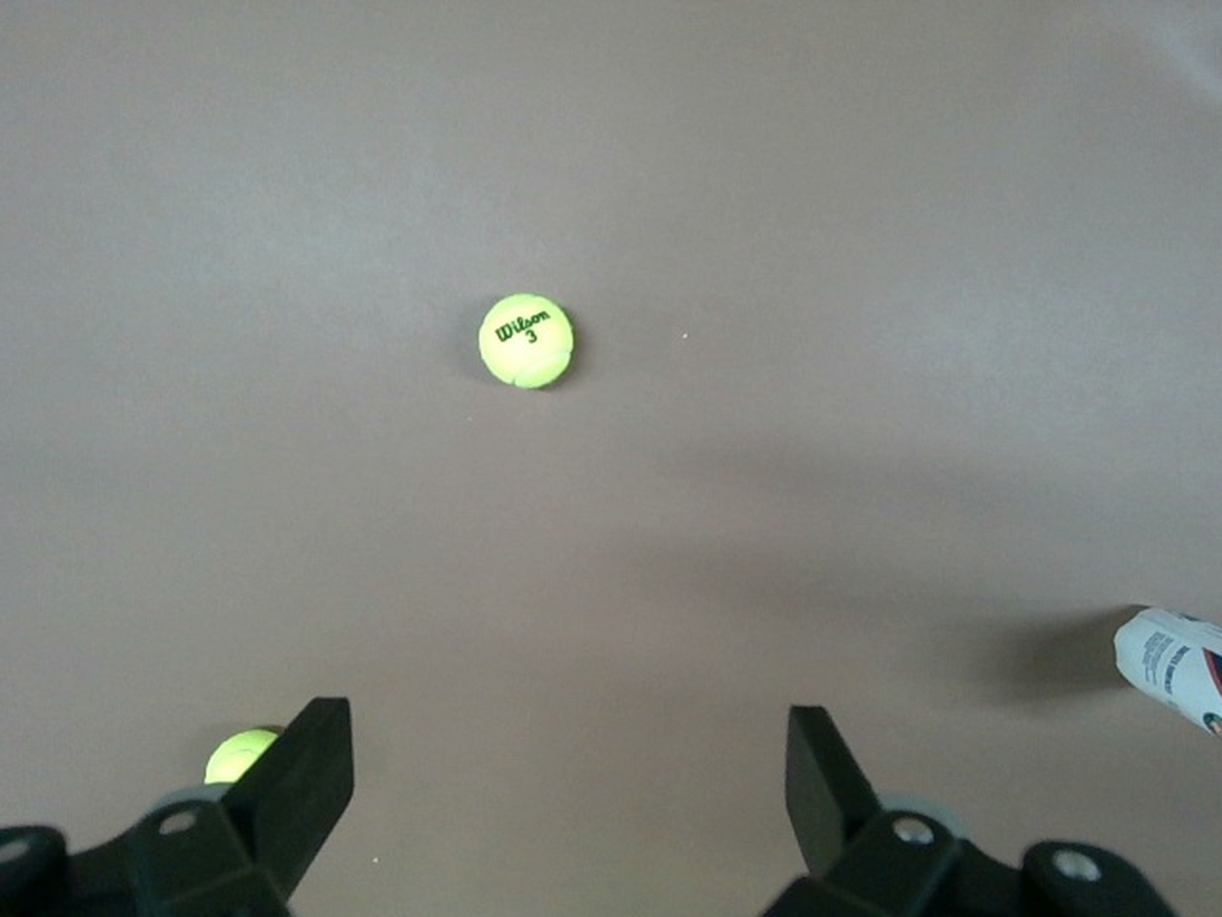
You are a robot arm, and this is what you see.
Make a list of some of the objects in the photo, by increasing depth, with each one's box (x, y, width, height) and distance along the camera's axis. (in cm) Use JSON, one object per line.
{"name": "yellow tennis ball", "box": [479, 294, 96, 94], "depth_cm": 52.1}
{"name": "white can", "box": [1115, 608, 107, 128], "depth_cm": 56.5}
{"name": "yellow tennis ball", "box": [204, 730, 73, 53], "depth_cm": 58.2}

